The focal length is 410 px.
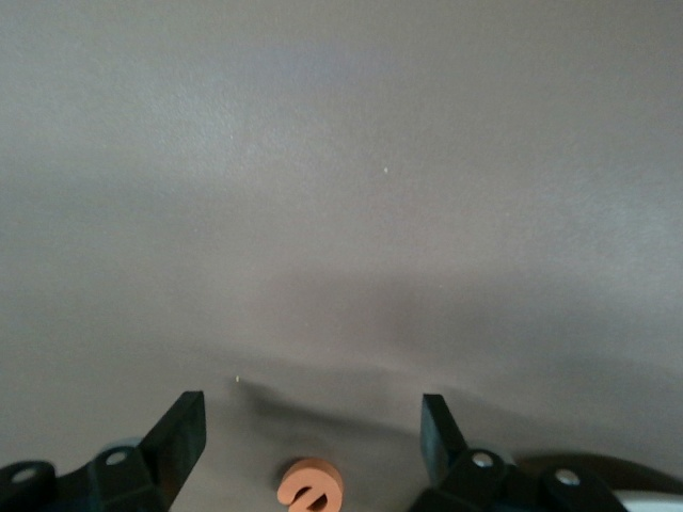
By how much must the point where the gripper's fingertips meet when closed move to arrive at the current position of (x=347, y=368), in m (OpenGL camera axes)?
(0.012, 0.014, -0.006)

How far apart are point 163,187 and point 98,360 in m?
0.081

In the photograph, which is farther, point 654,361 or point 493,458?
point 654,361

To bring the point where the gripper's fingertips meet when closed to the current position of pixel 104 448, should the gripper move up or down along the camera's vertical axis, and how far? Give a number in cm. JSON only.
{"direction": "down", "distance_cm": 2.5}

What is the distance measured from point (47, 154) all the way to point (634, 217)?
238mm

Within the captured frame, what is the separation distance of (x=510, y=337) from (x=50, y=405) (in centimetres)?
20.1

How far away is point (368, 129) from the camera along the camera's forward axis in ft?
0.528

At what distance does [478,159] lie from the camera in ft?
0.520

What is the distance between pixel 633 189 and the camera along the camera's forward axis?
155mm

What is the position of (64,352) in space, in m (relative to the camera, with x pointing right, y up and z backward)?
(-0.123, -0.042, -0.179)

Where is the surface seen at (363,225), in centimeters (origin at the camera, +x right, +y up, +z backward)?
(0.8, 1.3, -16.4)

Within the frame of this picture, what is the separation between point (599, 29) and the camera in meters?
0.151

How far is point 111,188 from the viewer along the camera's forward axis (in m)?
0.171

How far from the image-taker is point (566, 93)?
0.505 feet

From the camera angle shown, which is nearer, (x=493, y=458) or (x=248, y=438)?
(x=493, y=458)

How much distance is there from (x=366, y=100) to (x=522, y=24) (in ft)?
0.211

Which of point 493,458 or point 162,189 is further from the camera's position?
point 162,189

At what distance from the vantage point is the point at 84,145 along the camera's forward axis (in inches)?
6.72

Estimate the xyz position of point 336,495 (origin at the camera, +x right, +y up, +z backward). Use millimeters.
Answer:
(-3, -98, -170)

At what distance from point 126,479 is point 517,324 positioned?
14.0cm

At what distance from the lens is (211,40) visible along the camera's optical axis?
163 millimetres

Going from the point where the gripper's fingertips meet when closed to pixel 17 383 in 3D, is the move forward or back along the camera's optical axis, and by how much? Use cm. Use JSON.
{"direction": "forward", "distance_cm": 1.9}

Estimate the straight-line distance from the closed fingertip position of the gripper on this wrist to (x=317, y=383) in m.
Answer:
0.010

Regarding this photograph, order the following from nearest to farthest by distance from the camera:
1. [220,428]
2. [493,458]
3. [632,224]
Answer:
[493,458] < [632,224] < [220,428]

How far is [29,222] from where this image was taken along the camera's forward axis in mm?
176

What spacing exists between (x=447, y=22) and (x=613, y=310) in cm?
12.8

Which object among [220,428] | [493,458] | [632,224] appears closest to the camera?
[493,458]
